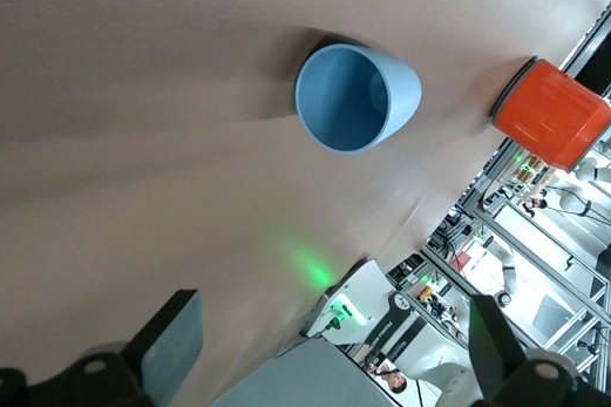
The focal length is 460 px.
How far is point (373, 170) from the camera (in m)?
0.63
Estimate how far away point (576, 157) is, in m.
0.91
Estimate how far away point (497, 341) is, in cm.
12.0
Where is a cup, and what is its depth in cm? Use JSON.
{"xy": [355, 97], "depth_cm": 40.1}
